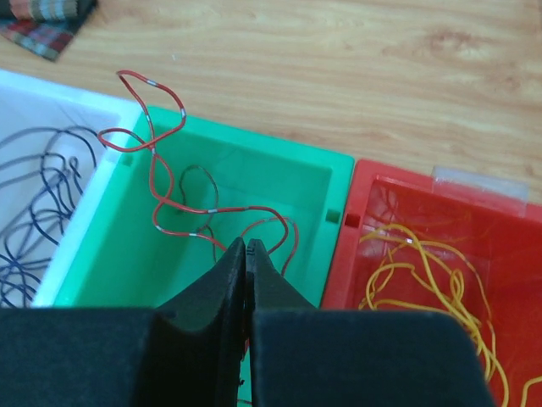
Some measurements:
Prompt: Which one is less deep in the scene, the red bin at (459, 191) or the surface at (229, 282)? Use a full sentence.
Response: Checking the red bin at (459, 191) against the surface at (229, 282), the one with less depth is the surface at (229, 282).

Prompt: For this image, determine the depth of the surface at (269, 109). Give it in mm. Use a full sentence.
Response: From the viewpoint of this photo, the surface at (269, 109) is 291 mm away.

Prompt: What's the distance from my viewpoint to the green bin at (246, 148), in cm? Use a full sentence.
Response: Measured from the camera, the green bin at (246, 148) is 19 cm away.

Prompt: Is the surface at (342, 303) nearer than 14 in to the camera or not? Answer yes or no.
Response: Yes

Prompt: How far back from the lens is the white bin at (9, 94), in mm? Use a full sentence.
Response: The white bin at (9, 94) lies at roughly 216 mm from the camera.

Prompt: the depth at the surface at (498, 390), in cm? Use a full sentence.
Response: Looking through the camera, the surface at (498, 390) is about 19 cm away.

